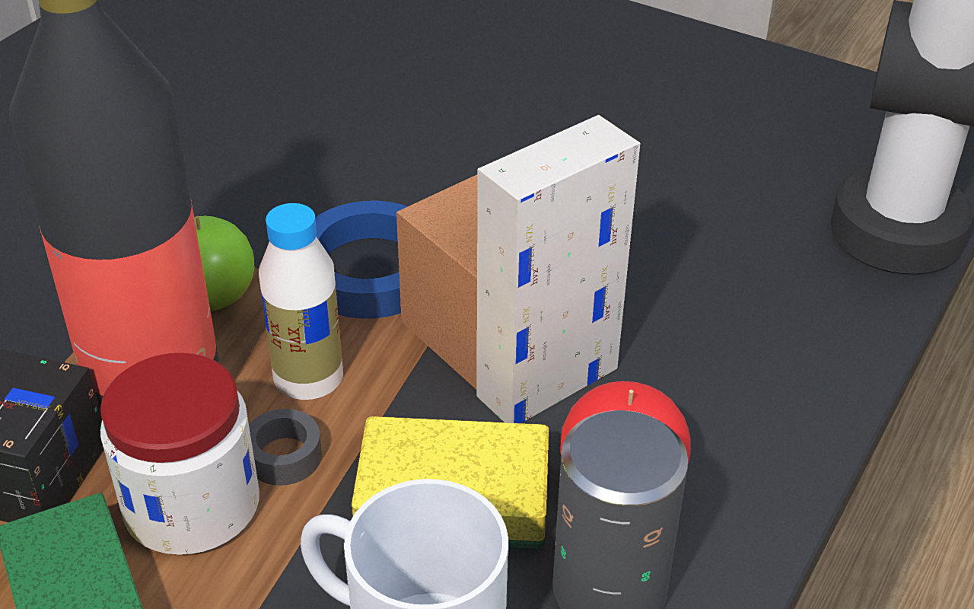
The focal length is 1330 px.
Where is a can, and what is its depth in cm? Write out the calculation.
Location: (618, 511)
Opposite edges: (557, 507), (679, 515)
Size in pixels = √((679 − 557)² + (515 − 507)²) = 122 px
Real size ≈ 6.4 cm
Depth = focal length × real size / size in pixels = 1330 × 6.4 / 122 = 69.8 cm
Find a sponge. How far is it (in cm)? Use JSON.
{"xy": [464, 460], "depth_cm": 81.0}
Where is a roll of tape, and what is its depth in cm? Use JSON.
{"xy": [293, 461], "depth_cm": 82.4}
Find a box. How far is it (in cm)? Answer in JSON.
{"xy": [552, 266], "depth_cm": 80.3}
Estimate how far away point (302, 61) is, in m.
1.210
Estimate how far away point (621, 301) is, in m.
0.872
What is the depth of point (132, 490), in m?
0.756
